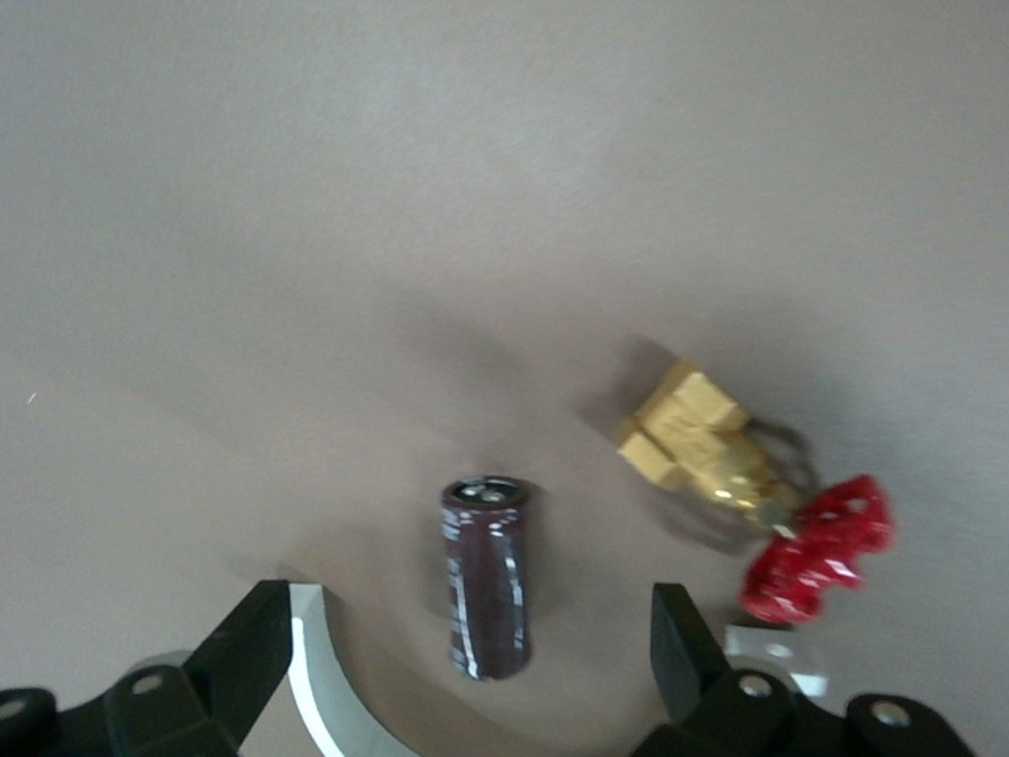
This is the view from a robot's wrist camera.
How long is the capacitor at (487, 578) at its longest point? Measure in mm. Approximately 66 mm.
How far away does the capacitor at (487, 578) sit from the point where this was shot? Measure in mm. Approximately 196 mm.
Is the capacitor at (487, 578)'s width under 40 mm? Yep.
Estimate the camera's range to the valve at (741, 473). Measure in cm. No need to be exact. Approximately 18 cm.
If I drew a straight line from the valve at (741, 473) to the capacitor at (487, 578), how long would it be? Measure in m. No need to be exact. Approximately 0.09 m.
